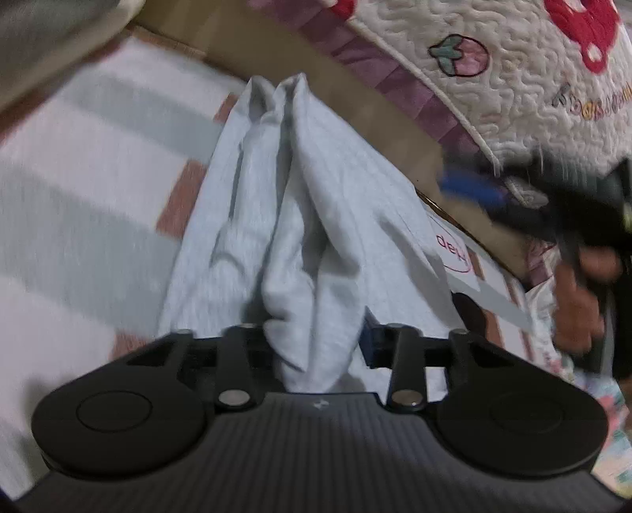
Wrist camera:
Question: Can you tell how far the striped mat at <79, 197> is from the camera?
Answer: 0.125 metres.

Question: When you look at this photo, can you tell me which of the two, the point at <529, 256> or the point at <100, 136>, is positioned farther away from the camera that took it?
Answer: The point at <529, 256>.

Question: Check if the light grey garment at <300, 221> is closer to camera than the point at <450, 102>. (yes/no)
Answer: Yes.

